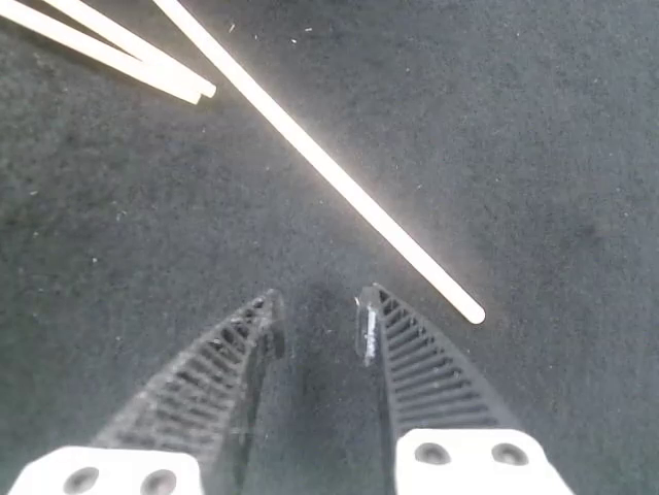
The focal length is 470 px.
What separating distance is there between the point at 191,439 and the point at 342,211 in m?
0.091

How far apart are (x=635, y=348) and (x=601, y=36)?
0.414ft

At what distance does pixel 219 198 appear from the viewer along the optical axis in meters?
0.152

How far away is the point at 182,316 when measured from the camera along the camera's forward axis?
143 mm

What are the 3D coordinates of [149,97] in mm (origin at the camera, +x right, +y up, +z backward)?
(-58, 48, -155)

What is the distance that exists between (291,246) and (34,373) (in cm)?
8.2

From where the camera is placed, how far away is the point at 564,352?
0.162 m

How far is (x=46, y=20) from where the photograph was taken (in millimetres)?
154

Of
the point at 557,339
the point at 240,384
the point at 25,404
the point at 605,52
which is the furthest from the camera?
the point at 605,52

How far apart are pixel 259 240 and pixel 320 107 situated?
0.173 feet

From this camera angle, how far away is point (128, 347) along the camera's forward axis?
0.138 metres

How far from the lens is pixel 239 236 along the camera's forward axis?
0.151 meters

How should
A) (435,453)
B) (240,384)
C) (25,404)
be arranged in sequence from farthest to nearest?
(25,404)
(240,384)
(435,453)

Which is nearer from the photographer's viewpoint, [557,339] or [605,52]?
[557,339]

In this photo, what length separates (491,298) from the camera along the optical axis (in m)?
0.161

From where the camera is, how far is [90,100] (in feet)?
0.498

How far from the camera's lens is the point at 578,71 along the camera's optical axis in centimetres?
18.8

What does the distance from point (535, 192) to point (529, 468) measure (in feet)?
0.396

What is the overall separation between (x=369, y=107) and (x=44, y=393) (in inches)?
5.38

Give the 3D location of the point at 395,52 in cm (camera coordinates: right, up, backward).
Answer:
(2.7, 7.2, -17.5)

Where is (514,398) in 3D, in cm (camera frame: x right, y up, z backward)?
(6.3, -5.1, -15.5)

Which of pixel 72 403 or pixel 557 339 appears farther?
pixel 557 339

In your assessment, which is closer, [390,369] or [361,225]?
[390,369]
